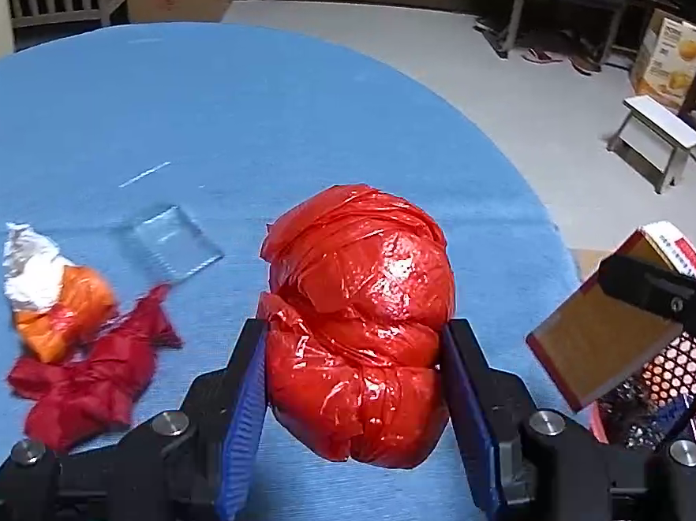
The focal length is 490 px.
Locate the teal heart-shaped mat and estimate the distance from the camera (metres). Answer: teal heart-shaped mat not visible
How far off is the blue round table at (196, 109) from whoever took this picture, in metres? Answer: 0.491 meters
